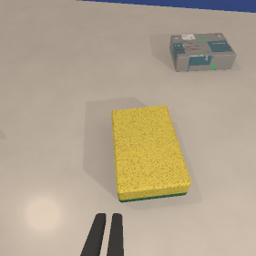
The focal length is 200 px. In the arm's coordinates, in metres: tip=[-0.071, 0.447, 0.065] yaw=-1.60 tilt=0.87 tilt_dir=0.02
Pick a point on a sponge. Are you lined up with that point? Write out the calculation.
Sponge: pixel (148, 155)
Where the gripper would land if lowered vertically: (120, 245)
Gap right in the image ≈ 0.027 m
Gap up in the image ≈ 0.075 m
Image right, in the arm's axes = (cos(yaw), sin(yaw)) = (cos(-1.60), sin(-1.60)) = (-0.029, -1.000)
Image up, in the arm's axes = (-sin(yaw), cos(yaw)) = (1.000, -0.029)
Move = gap right * image right + gap up * image up = 0.027 * (-0.029, -1.000) + 0.075 * (1.000, -0.029) = (0.074, -0.029) m
Target = tip + move = (-0.071, 0.447) + (0.074, -0.029) = (0.003, 0.418) m
Length of the move = sqrt(0.074^2 + (-0.029)^2) = 0.079 m
Lined up (within 0.02 m)? 0.079 >= 0.02, so no
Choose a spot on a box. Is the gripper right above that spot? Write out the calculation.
Box: pixel (201, 52)
Where the gripper would land if lowered vertically: (120, 245)
Gap right in the image ≈ 0.118 m
Gap up in the image ≈ 0.265 m
Image right, in the arm's axes = (cos(yaw), sin(yaw)) = (cos(-1.60), sin(-1.60)) = (-0.029, -1.000)
Image up, in the arm's axes = (-sin(yaw), cos(yaw)) = (1.000, -0.029)
Move = gap right * image right + gap up * image up = 0.118 * (-0.029, -1.000) + 0.265 * (1.000, -0.029) = (0.262, -0.126) m
Target = tip + move = (-0.071, 0.447) + (0.262, -0.126) = (0.191, 0.321) m
Length of the move = sqrt(0.262^2 + (-0.126)^2) = 0.291 m
Lined up (within 0.02 m)? 0.291 >= 0.02, so no
